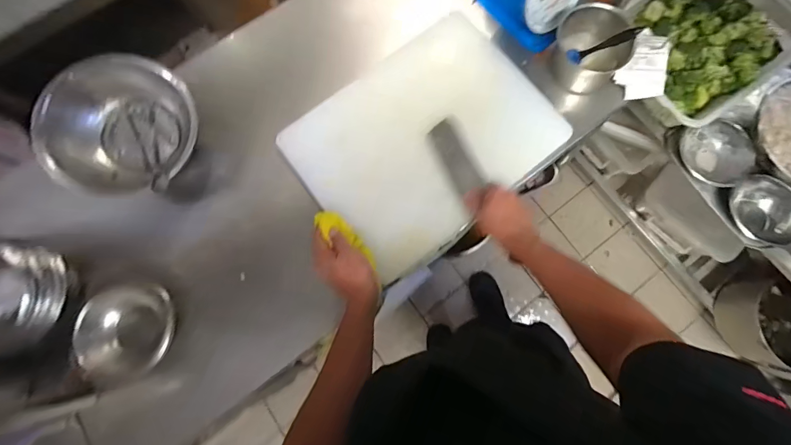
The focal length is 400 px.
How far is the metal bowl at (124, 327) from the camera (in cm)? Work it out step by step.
Opposite edges: (72, 334), (174, 334)
Physical size ≈ 16.0 cm
Size in the image = 174 − 72 = 102 px
Distance from the camera = focal length × physical size ÷ size in the image = 400 × 16.0 ÷ 102 = 62.7 cm
